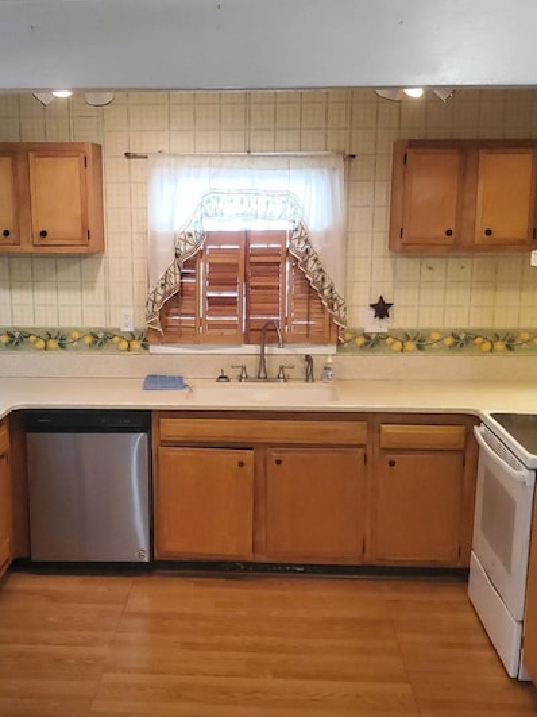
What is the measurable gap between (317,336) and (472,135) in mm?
1291

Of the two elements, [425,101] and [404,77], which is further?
[425,101]

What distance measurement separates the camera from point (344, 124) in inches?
170

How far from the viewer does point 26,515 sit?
4033 millimetres

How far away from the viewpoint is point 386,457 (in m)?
3.98

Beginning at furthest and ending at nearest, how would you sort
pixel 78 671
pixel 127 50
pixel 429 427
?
pixel 429 427 > pixel 78 671 > pixel 127 50

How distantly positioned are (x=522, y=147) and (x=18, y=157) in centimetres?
246

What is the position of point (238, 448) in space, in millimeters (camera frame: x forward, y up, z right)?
(3992, -440, -149)

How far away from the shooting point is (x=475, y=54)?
219 centimetres

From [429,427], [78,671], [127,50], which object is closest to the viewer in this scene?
[127,50]

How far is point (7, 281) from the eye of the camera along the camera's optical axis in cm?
445

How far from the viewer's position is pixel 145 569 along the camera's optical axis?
4.14 metres

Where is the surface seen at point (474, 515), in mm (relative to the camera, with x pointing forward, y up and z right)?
(3963, -743, 971)

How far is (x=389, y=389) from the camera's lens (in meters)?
4.29

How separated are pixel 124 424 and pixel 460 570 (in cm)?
183

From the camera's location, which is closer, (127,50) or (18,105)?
(127,50)

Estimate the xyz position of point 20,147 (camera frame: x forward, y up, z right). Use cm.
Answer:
(404, 104, -123)

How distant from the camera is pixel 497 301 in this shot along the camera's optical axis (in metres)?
4.49

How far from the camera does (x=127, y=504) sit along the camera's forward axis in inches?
158

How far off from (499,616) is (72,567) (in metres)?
2.07

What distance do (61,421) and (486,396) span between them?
209 cm

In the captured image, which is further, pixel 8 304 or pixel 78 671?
pixel 8 304

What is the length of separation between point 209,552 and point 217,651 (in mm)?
721
